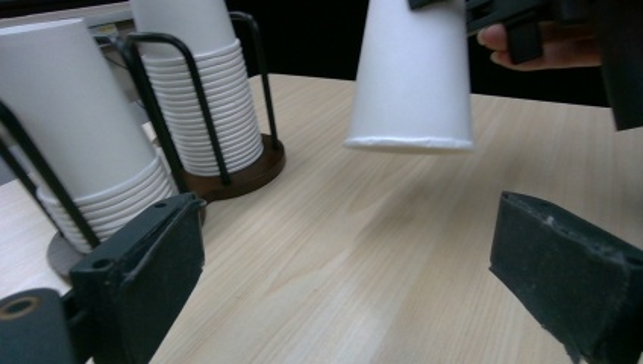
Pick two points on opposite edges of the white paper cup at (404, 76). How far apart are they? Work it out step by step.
True size ≈ 5.9 cm
Endpoints: (358, 76), (467, 76)
Apparent size = 467 - 358 = 109 px
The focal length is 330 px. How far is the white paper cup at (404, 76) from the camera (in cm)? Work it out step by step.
Depth = focal length * true size / apparent size = 330 * 5.9 / 109 = 17.9 cm
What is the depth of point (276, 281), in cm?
19.9
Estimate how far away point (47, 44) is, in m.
0.16
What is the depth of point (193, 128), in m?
0.26
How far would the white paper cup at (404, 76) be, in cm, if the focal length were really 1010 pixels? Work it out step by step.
Depth = focal length * true size / apparent size = 1010 * 5.9 / 109 = 54.7 cm
